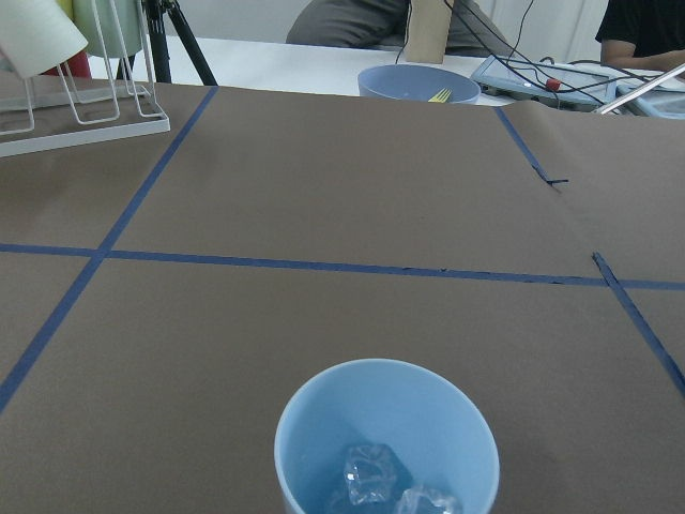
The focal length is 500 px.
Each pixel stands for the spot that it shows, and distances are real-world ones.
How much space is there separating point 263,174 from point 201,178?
0.06 m

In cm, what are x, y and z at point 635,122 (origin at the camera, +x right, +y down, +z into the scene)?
(41.0, -19.3, 69.7)

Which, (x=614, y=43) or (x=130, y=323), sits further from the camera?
(x=614, y=43)

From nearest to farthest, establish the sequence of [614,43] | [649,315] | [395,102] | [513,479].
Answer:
[513,479] → [649,315] → [395,102] → [614,43]

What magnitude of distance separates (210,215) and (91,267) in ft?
0.35

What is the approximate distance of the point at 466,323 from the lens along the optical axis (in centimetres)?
34.7

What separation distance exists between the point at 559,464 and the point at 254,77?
3.261 feet

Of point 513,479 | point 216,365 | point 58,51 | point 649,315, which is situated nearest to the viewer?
point 513,479

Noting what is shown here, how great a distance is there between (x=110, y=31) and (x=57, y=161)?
15.2 centimetres

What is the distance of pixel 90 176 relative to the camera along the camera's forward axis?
0.48 meters

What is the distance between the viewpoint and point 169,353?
30.9 cm

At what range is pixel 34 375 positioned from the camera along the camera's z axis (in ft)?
0.95

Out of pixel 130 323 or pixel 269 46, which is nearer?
pixel 130 323

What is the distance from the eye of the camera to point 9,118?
1.834 feet

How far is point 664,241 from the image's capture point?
451 millimetres

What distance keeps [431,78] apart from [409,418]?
76.8 cm

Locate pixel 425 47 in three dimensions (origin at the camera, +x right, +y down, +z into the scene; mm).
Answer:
(202, -520, 1219)

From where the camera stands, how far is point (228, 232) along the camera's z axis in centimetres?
41.7

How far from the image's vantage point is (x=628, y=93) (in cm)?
100.3

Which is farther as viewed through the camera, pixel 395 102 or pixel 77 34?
pixel 395 102

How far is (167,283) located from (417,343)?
184 mm

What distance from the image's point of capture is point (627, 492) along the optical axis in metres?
0.25

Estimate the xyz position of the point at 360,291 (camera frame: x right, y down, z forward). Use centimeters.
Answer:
(1.3, 2.4, 36.7)
